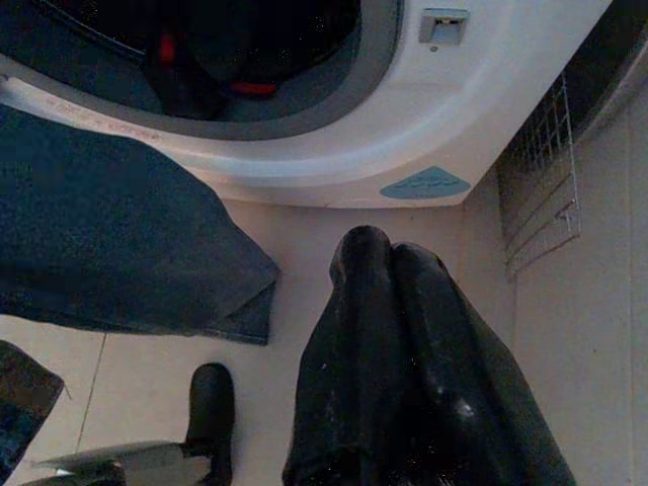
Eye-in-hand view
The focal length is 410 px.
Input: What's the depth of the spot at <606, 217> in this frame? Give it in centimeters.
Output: 37.5 centimeters
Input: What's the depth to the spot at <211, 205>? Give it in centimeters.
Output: 39.0 centimeters
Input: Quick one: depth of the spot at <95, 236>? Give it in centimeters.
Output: 28.5 centimeters
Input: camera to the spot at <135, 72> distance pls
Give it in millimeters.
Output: 419 millimeters
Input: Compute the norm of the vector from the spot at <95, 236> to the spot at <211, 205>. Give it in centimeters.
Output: 12.1 centimeters
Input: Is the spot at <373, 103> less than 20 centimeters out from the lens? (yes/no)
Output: no
